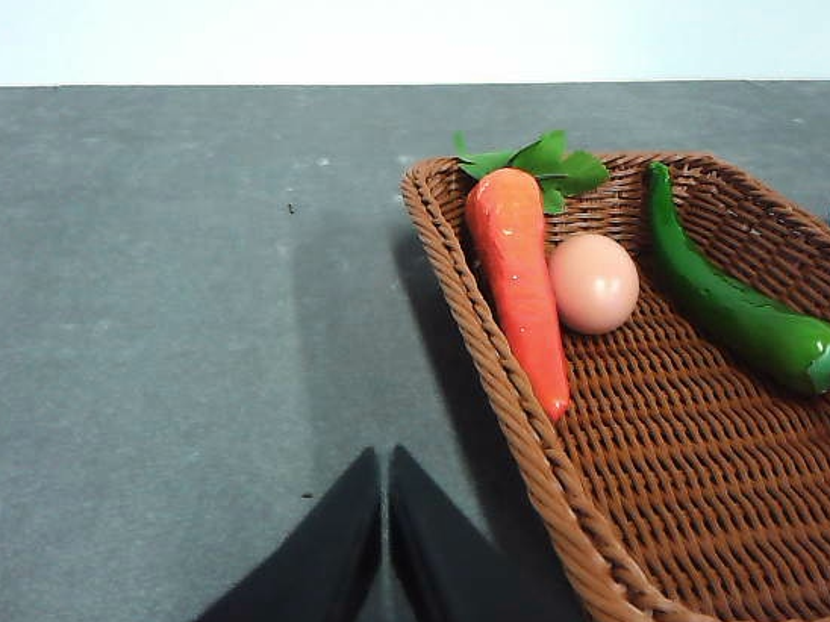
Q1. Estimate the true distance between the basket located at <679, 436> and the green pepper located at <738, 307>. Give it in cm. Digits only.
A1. 7.5

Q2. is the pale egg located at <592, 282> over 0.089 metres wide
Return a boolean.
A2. False

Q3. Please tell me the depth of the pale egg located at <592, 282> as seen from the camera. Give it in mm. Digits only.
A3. 318

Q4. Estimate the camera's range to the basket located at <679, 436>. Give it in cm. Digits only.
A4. 28.5

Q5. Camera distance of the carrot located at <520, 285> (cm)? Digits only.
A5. 31.2

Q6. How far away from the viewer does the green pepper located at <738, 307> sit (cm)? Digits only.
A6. 31.9

